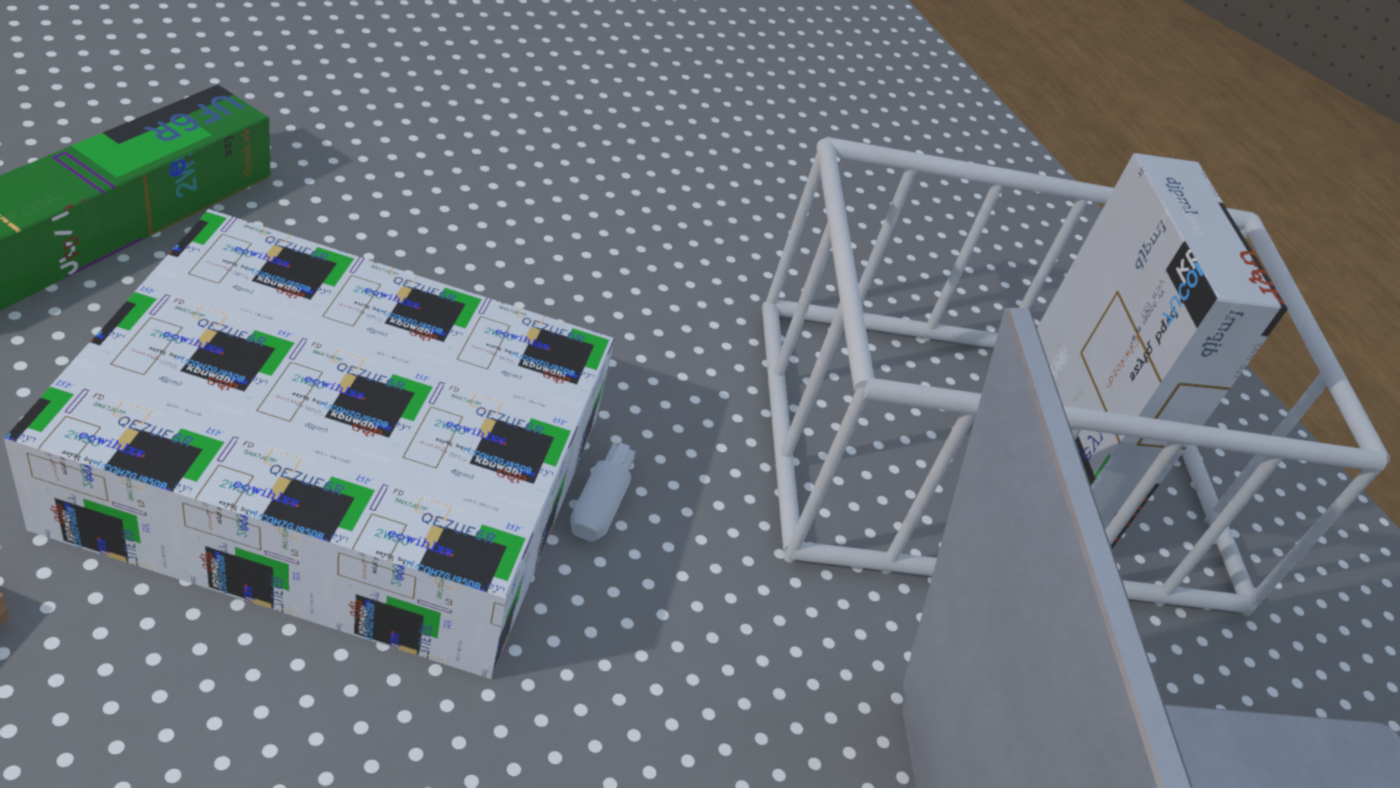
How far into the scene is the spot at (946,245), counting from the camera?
Roughly 80.4 cm.
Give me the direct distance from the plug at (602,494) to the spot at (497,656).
Close to 9.8 cm.
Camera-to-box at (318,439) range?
That's 50.9 cm.
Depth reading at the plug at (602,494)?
I'd estimate 58.1 cm.
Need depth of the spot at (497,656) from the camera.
Its depth is about 51.3 cm.
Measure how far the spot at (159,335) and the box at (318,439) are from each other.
It's about 8.7 cm.
